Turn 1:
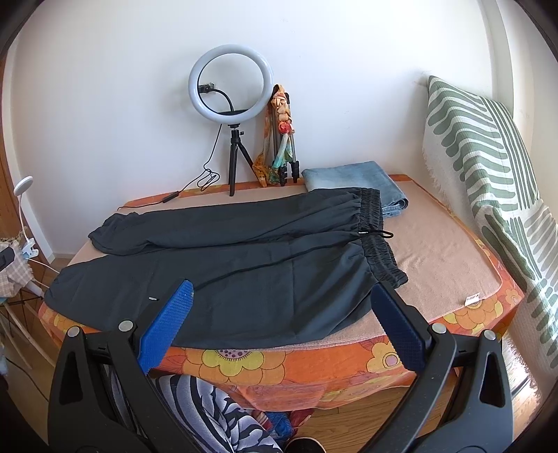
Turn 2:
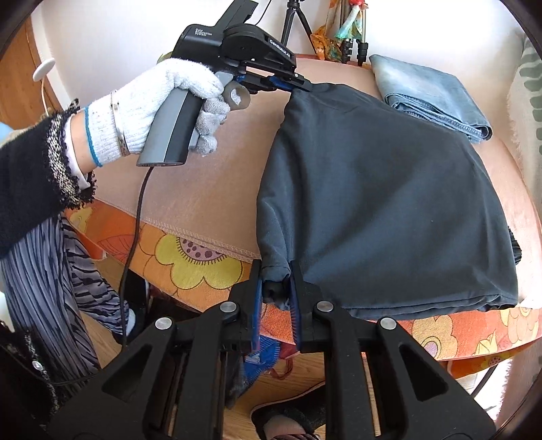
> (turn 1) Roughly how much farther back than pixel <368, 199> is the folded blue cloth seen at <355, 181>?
about 4.9 inches
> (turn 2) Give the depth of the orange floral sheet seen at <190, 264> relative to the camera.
about 6.6 inches
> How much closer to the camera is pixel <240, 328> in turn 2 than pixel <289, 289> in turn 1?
10.7 inches
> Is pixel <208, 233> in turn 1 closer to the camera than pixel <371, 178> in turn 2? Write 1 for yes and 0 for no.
0
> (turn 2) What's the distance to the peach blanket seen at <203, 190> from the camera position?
about 8.2 inches
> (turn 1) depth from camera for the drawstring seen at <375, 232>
about 15.9 inches
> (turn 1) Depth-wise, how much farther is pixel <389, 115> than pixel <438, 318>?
about 15.3 inches
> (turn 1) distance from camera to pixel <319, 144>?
about 27.4 inches
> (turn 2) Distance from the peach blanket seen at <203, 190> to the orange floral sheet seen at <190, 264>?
about 3.1 inches
